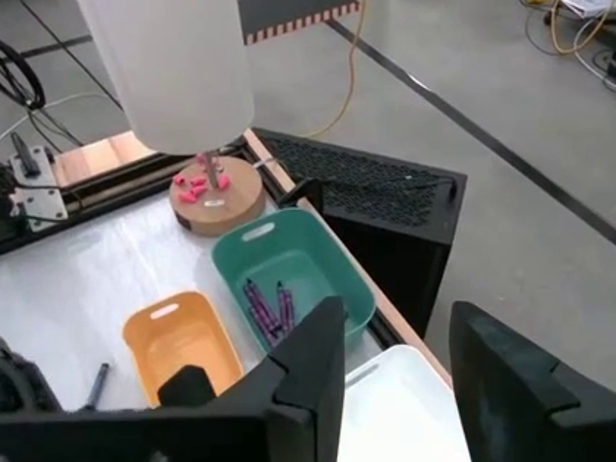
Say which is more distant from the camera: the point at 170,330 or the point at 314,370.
the point at 170,330

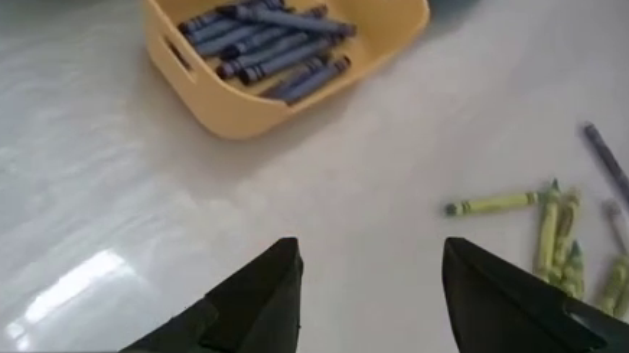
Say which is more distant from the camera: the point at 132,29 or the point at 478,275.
the point at 132,29

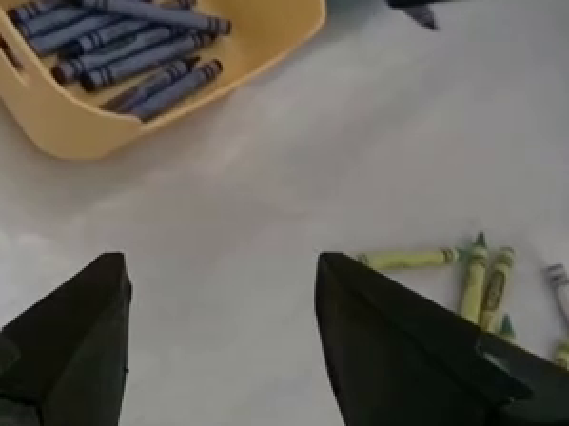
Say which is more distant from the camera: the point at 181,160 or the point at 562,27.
the point at 562,27

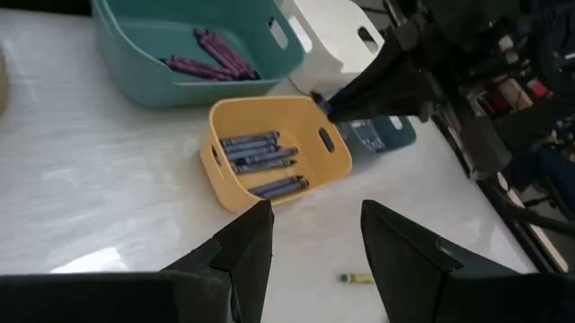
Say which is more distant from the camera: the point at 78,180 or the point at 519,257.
the point at 519,257

